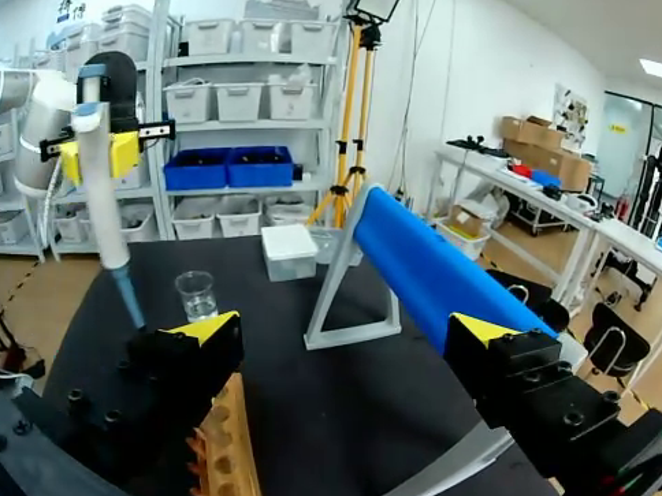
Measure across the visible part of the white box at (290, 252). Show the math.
Actual size ~ 10.6 cm
Edge pixels: (264, 255), (316, 250)
Size in the image = sqrt((316 - 264)**2 + (255 - 250)**2) = 52 px
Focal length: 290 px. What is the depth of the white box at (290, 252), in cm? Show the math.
Depth = focal length * actual size / size in the image = 290 * 10.6 / 52 = 59.1 cm
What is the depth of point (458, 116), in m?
2.700
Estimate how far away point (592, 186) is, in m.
2.737
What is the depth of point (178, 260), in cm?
60.2
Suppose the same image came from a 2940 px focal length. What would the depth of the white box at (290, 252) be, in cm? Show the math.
Depth = focal length * actual size / size in the image = 2940 * 10.6 / 52 = 599.3 cm
